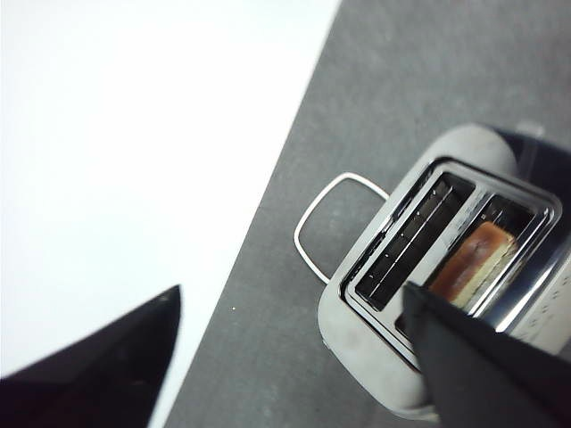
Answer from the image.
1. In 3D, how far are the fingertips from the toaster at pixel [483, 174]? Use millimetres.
285 mm.
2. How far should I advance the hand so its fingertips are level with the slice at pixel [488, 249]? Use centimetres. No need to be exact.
17 cm.
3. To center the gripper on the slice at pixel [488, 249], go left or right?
Right.
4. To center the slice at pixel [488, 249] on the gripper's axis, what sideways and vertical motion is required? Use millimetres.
Right 143 mm, down 58 mm.
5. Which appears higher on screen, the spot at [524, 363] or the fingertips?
The fingertips.
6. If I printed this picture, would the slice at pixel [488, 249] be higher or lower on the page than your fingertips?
Higher.
